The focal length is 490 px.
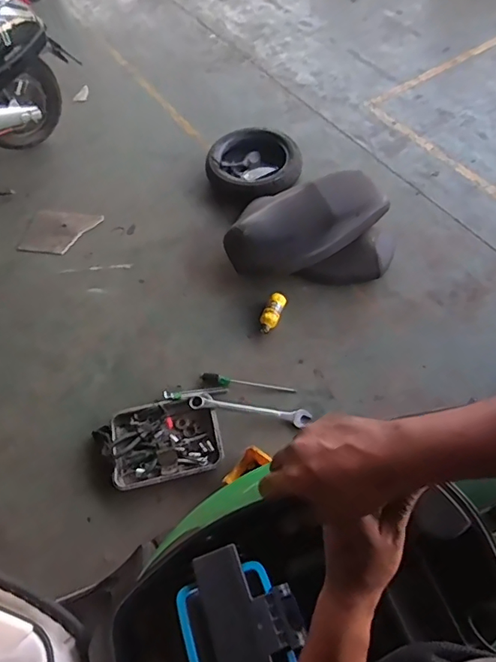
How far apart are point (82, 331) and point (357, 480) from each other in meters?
1.60

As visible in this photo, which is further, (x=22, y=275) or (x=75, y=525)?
(x=22, y=275)

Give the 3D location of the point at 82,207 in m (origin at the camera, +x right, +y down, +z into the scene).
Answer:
(-0.726, -0.543, 2.138)

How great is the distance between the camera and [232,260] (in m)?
1.87

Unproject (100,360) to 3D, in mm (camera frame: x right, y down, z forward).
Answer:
(-525, 105, 1730)

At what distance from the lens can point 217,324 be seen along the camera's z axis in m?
1.77

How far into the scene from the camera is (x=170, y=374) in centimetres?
170.1

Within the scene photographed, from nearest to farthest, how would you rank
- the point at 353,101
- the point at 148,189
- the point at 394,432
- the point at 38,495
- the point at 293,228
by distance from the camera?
the point at 394,432
the point at 38,495
the point at 293,228
the point at 148,189
the point at 353,101

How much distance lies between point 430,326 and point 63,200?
1620 mm

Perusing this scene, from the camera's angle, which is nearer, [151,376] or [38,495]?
[38,495]

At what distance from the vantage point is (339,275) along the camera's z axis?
6.143 ft

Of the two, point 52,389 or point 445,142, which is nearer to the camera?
point 52,389

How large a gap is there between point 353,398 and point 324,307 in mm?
350

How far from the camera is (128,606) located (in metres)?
0.80

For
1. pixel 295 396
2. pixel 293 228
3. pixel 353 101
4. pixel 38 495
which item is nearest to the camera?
pixel 38 495

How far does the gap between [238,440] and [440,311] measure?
2.799 ft

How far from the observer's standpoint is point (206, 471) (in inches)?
59.82

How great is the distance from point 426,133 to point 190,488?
1.90 m

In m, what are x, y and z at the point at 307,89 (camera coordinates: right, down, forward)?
(0.306, -1.247, 2.517)

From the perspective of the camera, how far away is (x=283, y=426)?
1.58 m

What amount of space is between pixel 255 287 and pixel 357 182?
55.1cm

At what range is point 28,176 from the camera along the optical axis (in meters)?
2.40

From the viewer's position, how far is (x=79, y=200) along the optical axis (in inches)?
84.61
